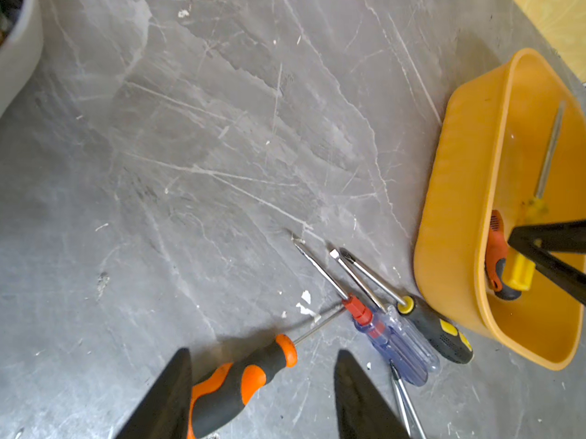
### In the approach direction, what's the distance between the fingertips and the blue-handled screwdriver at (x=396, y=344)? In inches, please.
4.1 in

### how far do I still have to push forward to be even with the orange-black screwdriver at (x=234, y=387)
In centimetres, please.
4.6 cm

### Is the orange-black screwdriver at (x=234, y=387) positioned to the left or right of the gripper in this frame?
Left

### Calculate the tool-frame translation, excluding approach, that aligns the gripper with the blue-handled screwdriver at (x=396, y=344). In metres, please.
0.108 m to the right / 0.122 m down

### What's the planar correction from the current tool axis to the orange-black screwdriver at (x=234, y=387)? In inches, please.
0.5 in to the left / 3.2 in down

